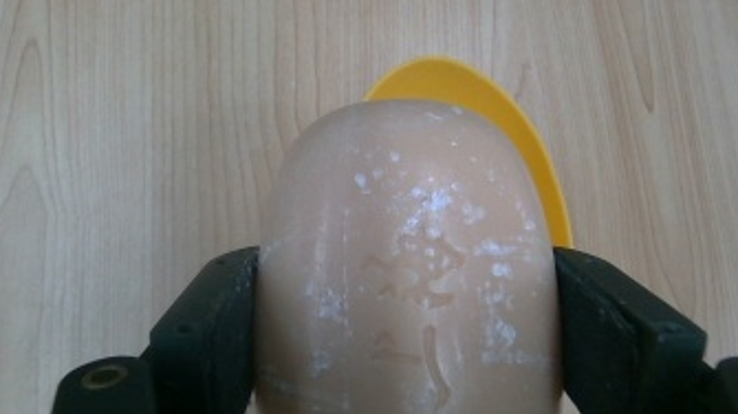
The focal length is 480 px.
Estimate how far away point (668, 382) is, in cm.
6.6
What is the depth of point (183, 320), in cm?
6.8
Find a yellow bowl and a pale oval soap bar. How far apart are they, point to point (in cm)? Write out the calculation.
Yellow bowl: pixel (439, 78), depth ≈ 16.8 cm
Pale oval soap bar: pixel (408, 324), depth ≈ 6.7 cm
Offset across the image ≈ 7.5 cm
Depth offset = 16.8 - 6.7 = 10.1 cm
Total distance = √(offset across the image² + depth offset²) = √(7.5² + 10.1²) = 12.6 cm
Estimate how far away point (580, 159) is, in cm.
22.0
